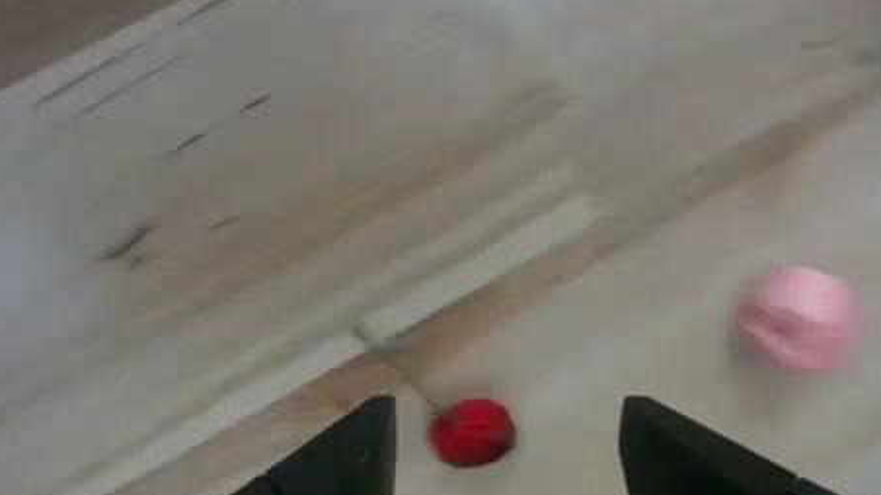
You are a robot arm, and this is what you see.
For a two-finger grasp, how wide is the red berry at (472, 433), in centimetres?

2.4 cm

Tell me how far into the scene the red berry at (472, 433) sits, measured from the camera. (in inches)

6.5 in

